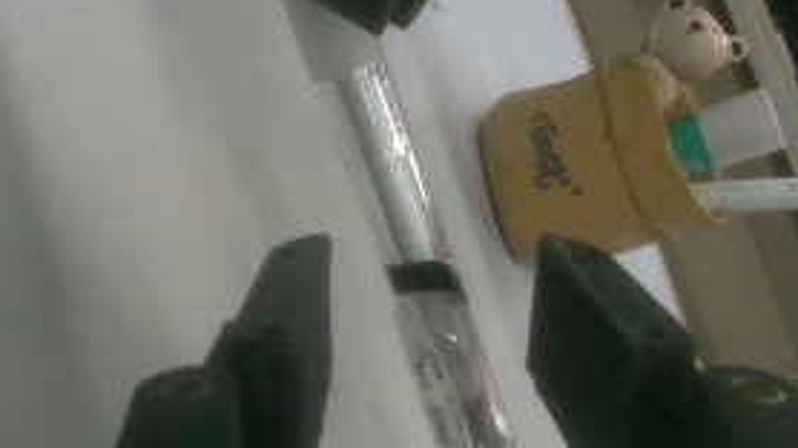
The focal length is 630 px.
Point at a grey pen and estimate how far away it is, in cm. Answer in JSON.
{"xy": [340, 47], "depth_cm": 8.5}
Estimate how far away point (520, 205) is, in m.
0.258
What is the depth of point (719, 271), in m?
1.611
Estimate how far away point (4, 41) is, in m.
0.128
